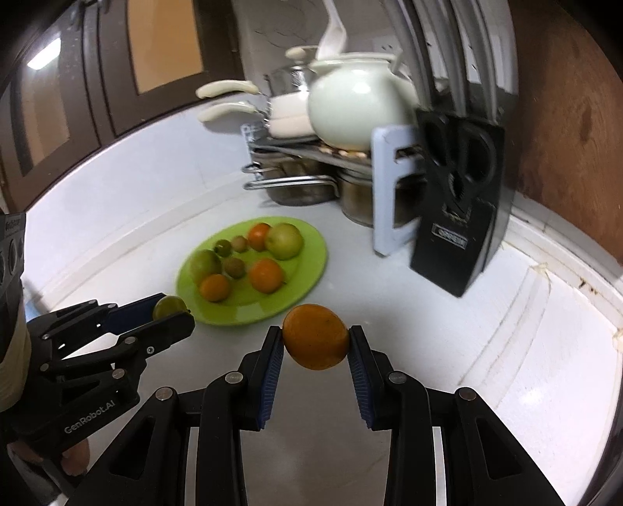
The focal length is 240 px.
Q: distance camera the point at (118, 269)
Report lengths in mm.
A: Approximately 405 millimetres
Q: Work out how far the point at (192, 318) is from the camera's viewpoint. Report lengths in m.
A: Approximately 0.144 metres
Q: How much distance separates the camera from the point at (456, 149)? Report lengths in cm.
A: Approximately 15.5 centimetres
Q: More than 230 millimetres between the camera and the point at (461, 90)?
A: No
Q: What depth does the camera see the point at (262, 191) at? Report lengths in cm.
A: Approximately 55.9 centimetres
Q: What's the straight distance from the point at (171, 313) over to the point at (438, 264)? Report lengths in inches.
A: Approximately 10.6 inches
